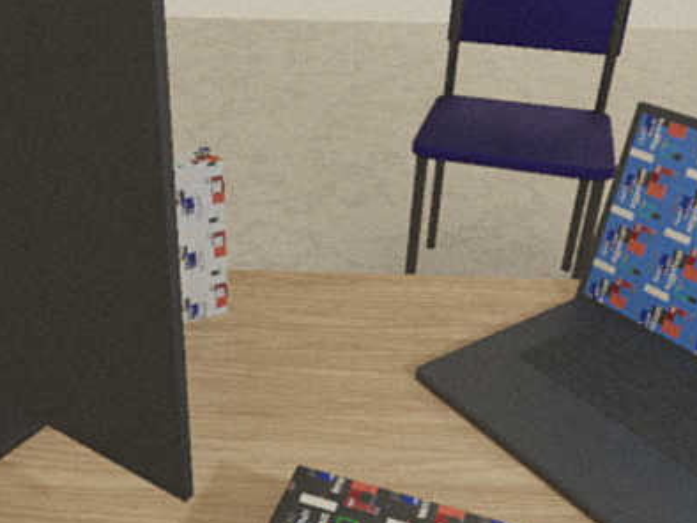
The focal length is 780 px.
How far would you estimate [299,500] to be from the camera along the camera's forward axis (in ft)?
1.697

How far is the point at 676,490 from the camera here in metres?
0.600

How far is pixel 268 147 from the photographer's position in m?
2.937

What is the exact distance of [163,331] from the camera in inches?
16.44

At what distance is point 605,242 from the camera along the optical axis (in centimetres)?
79.6

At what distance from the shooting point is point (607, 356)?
74.2cm

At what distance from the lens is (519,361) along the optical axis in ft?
2.389

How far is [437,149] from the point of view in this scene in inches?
68.49
